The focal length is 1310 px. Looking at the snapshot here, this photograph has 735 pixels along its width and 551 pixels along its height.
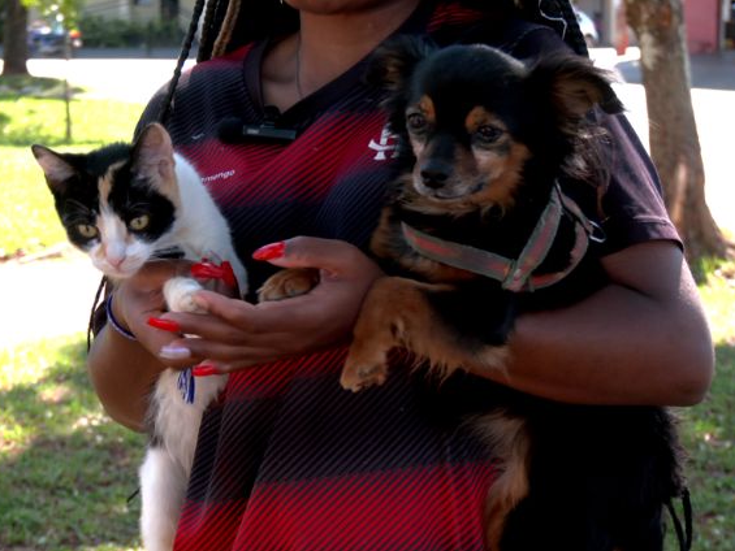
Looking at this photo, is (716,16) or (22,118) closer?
(22,118)

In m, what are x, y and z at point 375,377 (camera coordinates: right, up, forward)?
(0.01, -0.18, 2.31)

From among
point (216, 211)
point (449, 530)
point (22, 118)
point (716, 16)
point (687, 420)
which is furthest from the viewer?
point (716, 16)

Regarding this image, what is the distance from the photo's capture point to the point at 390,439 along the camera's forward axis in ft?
7.56

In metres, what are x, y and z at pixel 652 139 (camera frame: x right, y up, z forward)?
(2.20, 1.05, 10.18)

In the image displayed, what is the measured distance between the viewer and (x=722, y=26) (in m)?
38.9

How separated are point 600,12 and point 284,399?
4317 cm

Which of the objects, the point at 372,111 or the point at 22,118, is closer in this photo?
the point at 372,111

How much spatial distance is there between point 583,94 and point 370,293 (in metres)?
0.53

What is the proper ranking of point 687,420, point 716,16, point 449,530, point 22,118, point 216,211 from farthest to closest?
point 716,16, point 22,118, point 687,420, point 216,211, point 449,530

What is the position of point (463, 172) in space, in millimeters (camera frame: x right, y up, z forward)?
(179, 193, 2448)

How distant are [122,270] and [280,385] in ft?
1.54

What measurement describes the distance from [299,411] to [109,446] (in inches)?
184

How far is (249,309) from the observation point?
2146 mm

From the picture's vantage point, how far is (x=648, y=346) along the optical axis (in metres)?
2.22

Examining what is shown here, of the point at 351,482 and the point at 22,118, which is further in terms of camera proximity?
the point at 22,118

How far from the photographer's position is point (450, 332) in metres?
2.38

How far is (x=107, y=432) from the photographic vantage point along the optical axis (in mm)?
7033

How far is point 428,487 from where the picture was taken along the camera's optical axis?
2.27 m

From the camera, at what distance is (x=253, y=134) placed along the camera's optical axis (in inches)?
103

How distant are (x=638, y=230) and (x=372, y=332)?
486 mm

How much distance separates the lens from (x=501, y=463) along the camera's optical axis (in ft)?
7.82

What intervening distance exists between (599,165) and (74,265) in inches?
362
